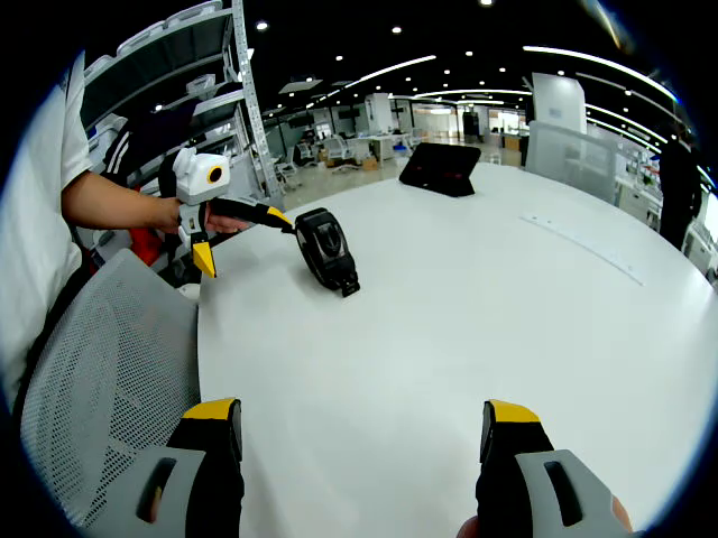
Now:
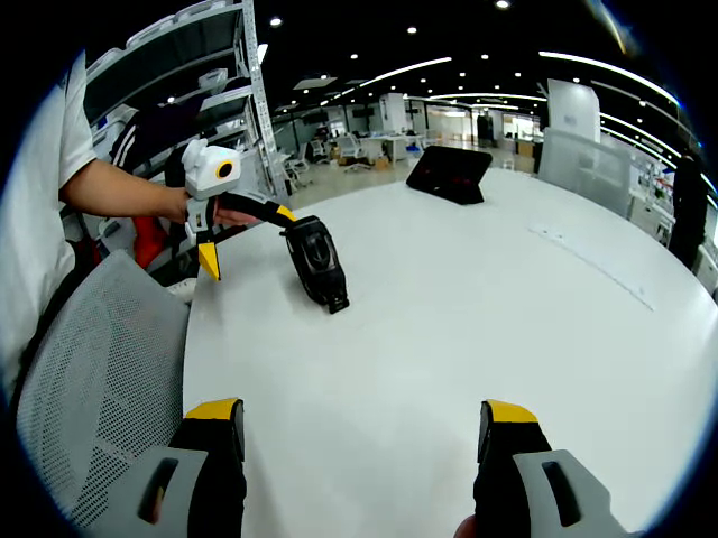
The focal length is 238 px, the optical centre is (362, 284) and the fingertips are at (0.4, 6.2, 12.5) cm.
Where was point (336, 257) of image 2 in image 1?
[345, 244]
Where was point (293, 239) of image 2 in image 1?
[304, 229]
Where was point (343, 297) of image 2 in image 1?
[354, 281]
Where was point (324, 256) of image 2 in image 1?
[336, 243]
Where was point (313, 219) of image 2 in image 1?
[322, 210]
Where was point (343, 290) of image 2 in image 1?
[354, 275]
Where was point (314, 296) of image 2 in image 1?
[326, 282]
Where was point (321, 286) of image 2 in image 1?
[332, 272]
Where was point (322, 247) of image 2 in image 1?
[334, 234]
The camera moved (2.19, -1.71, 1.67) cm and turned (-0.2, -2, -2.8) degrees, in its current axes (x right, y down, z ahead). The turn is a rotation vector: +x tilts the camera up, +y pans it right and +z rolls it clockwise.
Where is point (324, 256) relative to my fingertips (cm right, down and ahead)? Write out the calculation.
In image 1: (336, 243)
Lens distortion: small
With the camera's turn undone = (336, 243) rotated by (0.2, 2, 2.8) degrees = (346, 241)
Shift in x = 346 − 324 = 22 px
Pixels from centre = 346 − 362 = -16 px
Depth = (focal length × move right − pixels from centre × move ahead) / shift = (238 × 2.19 − (-16) × 1.67) / 22 = (521.22 − (-26.72)) / 22 = 547.94 / 22 = 24.9 cm
Right of the camera = (x − centre x) × depth / focal length = (324 − 362) × 24.9 / 238 = -4.0 cm
Down from the camera = (y − centre y) × depth / focal length = (256 − 284) × 24.9 / 238 = -2.9 cm
From the fingertips = (right, down, depth) − fingertips = (-4.0, -2.9, 24.9) − (0.4, 6.2, 12.5) = (-4.4, -9.1, 12.4) cm
Between the fingers? no
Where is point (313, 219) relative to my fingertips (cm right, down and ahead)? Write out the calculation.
In image 1: (322, 210)
Lens distortion: small
With the camera's turn undone = (322, 210) rotated by (0.2, 2, 2.8) degrees = (334, 208)
Shift in x = 334 − 313 = 21 px
Pixels from centre = 334 − 362 = -28 px
Depth = (focal length × move right − pixels from centre × move ahead) / shift = (238 × 2.19 − (-28) × 1.67) / 21 = (521.22 − (-46.76)) / 21 = 567.98 / 21 = 27.0 cm
Right of the camera ≈ -5.7 cm
Down from the camera ≈ -7.7 cm
From the fingertips = (right, down, depth) − fingertips = (-5.7, -7.7, 27.0) − (0.4, 6.2, 12.5) = (-6.1, -13.9, 14.5) cm
Between the fingers? no
